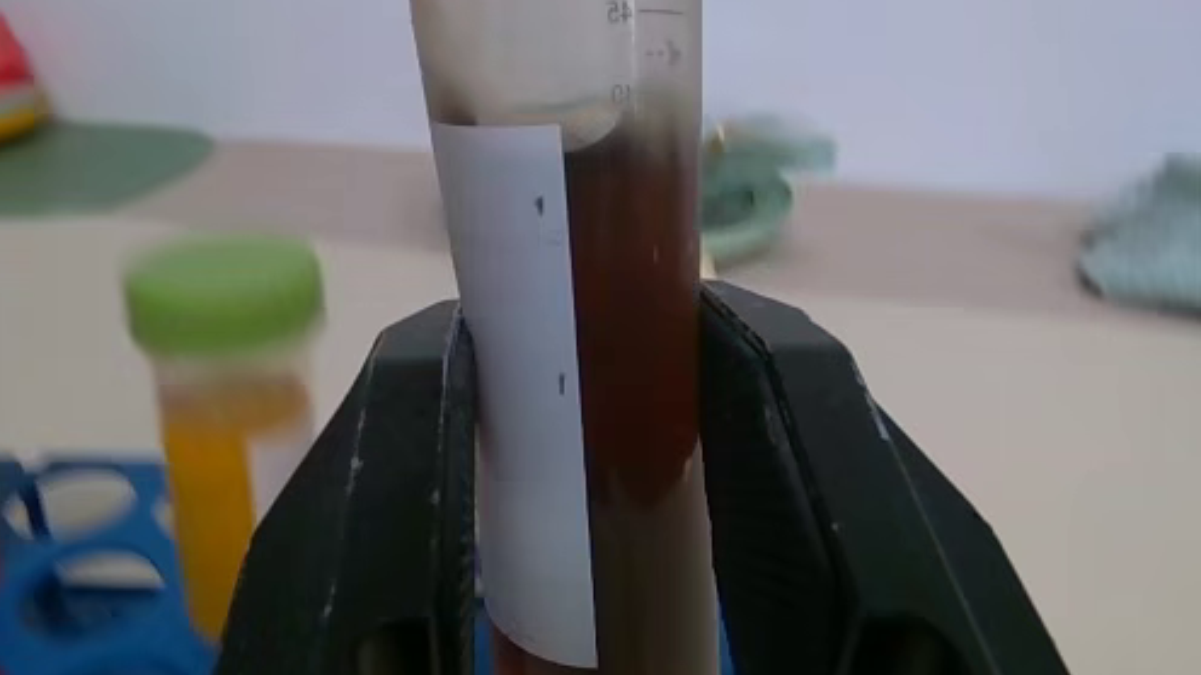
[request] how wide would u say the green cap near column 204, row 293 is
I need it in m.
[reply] 0.035
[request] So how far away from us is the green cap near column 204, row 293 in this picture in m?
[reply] 0.165
